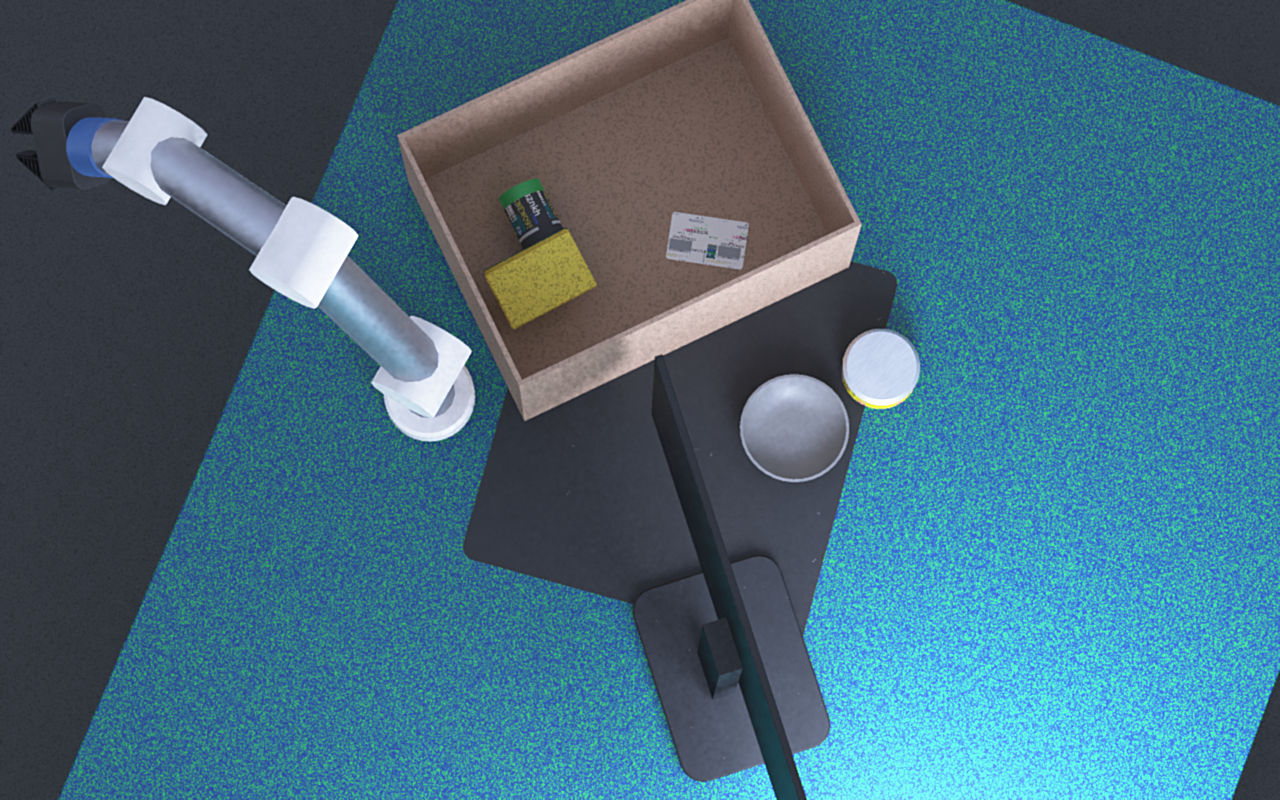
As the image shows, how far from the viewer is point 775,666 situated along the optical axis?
13.361 feet

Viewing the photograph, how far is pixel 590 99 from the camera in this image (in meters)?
4.176

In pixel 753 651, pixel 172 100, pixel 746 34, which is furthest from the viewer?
pixel 172 100

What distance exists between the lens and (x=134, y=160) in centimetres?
374.5

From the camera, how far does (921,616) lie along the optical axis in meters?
4.094

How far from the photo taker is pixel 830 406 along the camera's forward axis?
4.117 meters

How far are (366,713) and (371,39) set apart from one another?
1161mm

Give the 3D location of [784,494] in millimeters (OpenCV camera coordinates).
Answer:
(159, 104, 4115)

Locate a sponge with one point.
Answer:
(539, 278)

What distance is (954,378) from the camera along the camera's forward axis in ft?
13.579

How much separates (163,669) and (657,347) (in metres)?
0.644

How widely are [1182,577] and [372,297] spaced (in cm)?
98.4

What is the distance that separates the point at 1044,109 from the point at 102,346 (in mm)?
1336

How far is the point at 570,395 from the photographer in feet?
13.478

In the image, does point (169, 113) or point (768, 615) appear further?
point (768, 615)

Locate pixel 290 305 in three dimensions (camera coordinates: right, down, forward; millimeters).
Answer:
(-388, -105, 4148)

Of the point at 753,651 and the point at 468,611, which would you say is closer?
the point at 753,651

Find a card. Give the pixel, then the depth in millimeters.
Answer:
(707,240), 4159 millimeters

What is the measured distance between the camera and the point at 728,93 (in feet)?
13.742
